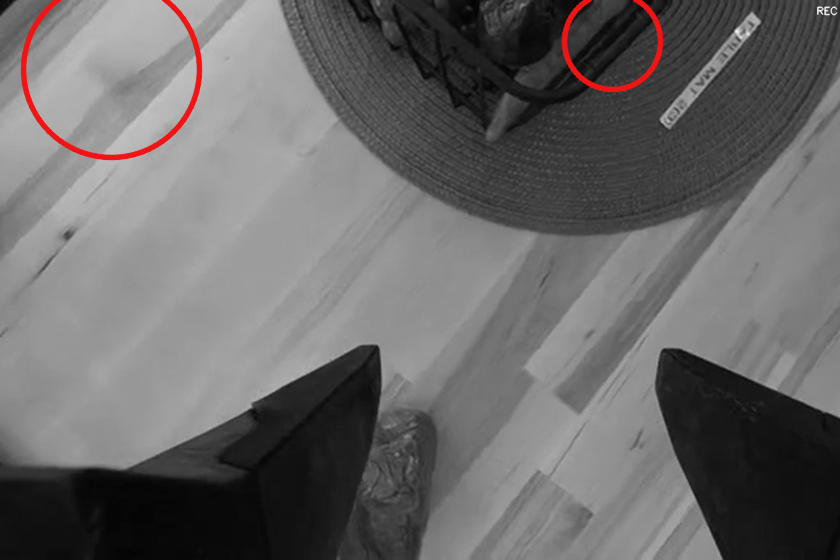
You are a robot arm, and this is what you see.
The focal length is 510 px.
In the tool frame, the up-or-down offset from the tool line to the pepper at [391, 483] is 4.3 inches down.
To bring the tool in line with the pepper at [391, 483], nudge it left.
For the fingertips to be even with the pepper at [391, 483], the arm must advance 3.6 inches.
